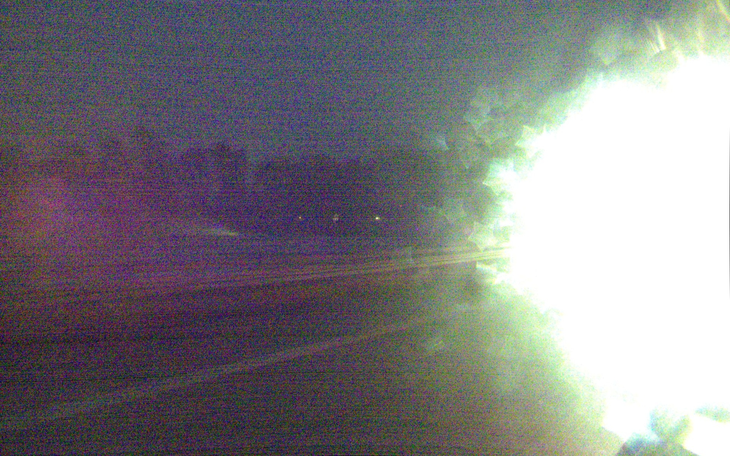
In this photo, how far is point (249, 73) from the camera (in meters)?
1.42

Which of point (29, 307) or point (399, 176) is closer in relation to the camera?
point (29, 307)

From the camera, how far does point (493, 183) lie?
27.7 metres

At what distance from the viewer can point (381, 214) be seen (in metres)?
19.3

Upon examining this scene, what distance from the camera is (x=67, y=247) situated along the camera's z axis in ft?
153

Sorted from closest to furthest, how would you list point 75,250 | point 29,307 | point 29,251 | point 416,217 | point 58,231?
point 29,307 < point 416,217 < point 29,251 < point 75,250 < point 58,231

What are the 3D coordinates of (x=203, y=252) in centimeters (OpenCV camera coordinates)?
(-1866, 331, 4508)

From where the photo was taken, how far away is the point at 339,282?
29.4 feet

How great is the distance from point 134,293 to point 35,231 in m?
89.9

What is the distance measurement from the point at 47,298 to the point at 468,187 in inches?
2085

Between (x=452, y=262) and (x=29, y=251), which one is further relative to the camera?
(x=29, y=251)

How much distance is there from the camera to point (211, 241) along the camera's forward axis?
6501cm

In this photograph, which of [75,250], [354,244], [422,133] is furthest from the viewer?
[354,244]

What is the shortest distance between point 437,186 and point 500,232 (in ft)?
32.3

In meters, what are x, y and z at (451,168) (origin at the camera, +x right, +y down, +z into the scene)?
(5.05, -2.94, 20.98)

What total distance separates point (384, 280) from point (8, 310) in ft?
23.5

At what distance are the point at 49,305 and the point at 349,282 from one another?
18.3ft

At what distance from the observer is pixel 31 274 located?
224 inches

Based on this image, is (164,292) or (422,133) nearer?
(422,133)

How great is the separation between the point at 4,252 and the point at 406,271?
47.9 meters

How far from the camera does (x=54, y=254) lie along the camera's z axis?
130ft

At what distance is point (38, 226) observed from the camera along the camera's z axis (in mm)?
79872

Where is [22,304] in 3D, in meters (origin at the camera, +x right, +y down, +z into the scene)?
(-4.87, 1.13, 5.45)
